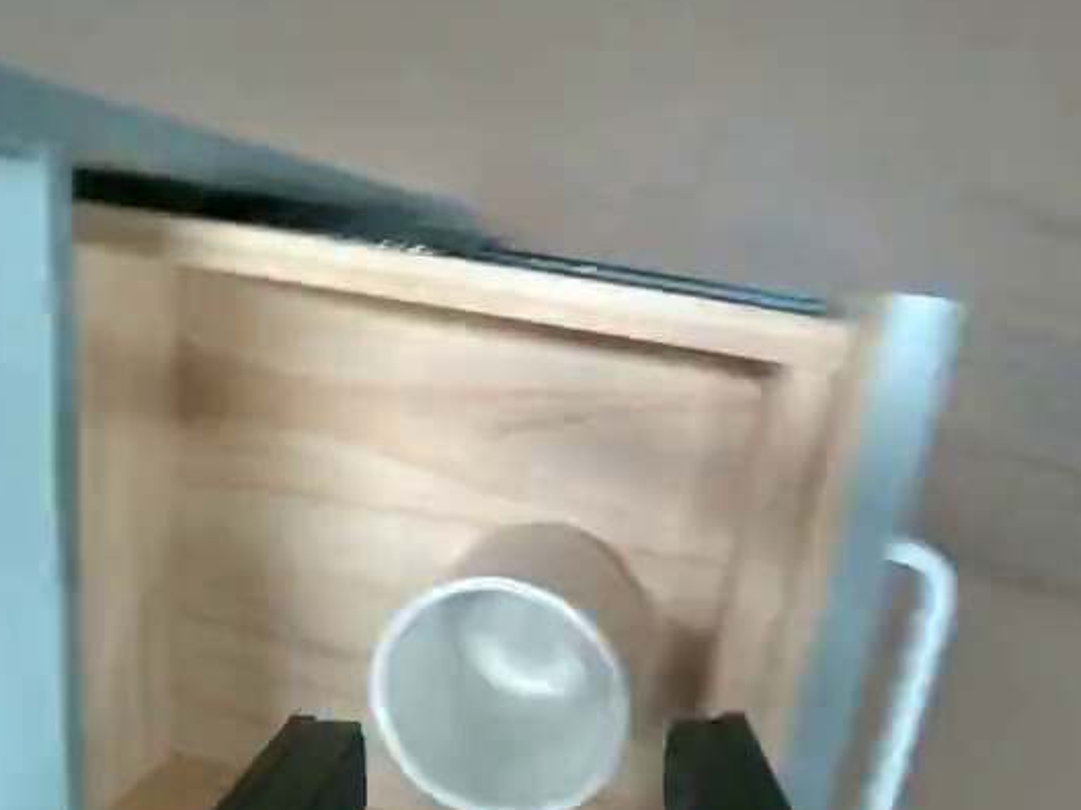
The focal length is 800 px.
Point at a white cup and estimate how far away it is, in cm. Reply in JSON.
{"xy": [497, 681], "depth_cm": 34.3}
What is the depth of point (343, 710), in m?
0.40
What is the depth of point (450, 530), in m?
0.36
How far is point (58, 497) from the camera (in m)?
0.22
